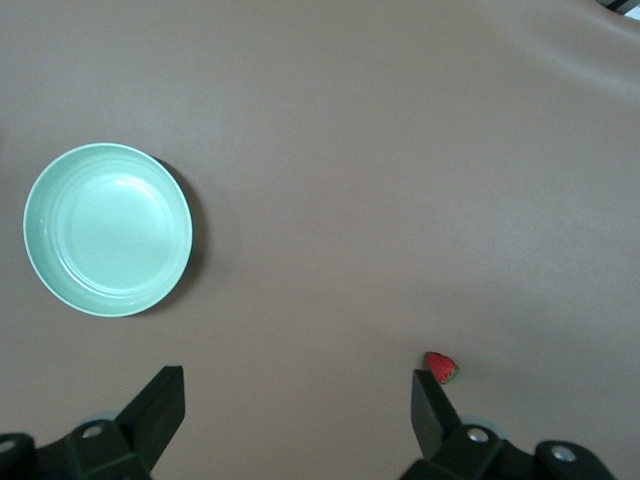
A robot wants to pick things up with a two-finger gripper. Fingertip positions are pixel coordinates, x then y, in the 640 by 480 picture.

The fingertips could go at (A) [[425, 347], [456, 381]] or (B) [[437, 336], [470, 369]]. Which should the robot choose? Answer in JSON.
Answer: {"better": "A", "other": "slips"}

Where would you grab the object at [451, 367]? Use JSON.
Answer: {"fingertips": [[428, 379], [458, 347]]}

